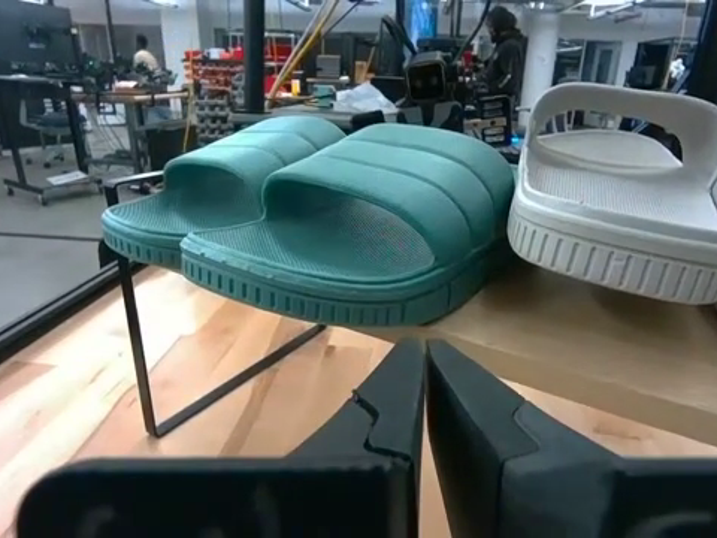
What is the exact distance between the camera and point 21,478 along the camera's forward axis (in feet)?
1.126

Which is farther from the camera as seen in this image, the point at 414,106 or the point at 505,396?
the point at 414,106

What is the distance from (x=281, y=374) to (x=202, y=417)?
0.083 meters

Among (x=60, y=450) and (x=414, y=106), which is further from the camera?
(x=414, y=106)

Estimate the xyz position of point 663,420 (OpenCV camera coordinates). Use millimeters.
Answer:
(115, 57, 175)

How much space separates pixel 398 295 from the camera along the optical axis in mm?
195

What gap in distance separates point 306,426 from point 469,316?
0.227 meters

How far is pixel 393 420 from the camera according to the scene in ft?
0.219

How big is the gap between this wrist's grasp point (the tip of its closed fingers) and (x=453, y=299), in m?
0.111

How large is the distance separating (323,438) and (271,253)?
15.6 centimetres

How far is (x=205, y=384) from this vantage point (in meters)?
0.445

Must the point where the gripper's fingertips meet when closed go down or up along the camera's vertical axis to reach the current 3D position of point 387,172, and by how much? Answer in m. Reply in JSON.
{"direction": "up", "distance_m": 0.066}

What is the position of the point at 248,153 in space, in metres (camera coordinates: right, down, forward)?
(-0.064, -0.067, 0.286)

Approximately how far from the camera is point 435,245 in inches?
8.11

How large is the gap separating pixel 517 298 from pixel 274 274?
12.1 centimetres

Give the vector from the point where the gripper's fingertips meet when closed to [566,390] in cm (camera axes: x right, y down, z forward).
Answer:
(6.9, 2.9, 8.1)

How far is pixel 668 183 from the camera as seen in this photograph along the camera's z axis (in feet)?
0.968

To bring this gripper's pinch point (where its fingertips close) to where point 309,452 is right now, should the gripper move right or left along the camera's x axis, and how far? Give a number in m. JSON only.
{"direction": "left", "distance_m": 0.021}

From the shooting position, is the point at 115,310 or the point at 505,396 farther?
the point at 115,310

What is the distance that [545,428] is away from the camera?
6.4cm

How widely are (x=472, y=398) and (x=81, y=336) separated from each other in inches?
21.24

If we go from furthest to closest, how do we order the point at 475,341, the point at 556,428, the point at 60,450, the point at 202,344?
the point at 202,344 > the point at 60,450 > the point at 475,341 > the point at 556,428

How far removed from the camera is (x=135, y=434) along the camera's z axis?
15.24 inches

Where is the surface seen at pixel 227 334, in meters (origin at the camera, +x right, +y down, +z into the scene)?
(-0.138, 0.069, 0.521)

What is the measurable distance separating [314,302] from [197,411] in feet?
0.873

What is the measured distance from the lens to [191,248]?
208mm

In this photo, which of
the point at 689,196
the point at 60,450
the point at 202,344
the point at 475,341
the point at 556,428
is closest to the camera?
the point at 556,428
